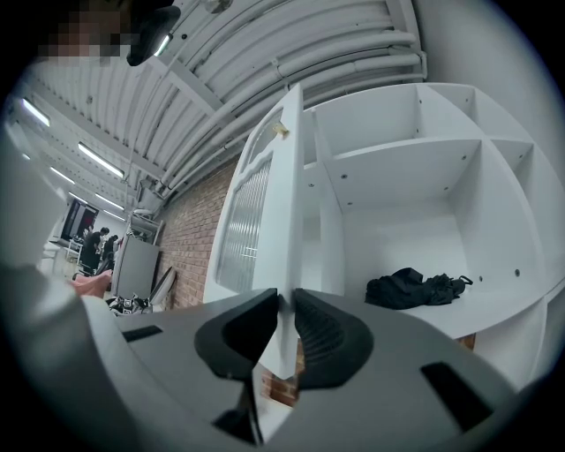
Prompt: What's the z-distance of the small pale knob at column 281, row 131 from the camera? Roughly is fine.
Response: Around 19 cm

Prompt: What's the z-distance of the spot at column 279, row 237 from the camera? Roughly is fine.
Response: Around 14 cm

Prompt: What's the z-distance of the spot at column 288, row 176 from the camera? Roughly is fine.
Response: Around 15 cm

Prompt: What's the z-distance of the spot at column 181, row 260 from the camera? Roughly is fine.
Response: Around 111 cm

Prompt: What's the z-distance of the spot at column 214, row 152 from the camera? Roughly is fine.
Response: Around 131 cm

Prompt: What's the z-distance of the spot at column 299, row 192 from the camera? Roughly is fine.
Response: Around 14 cm

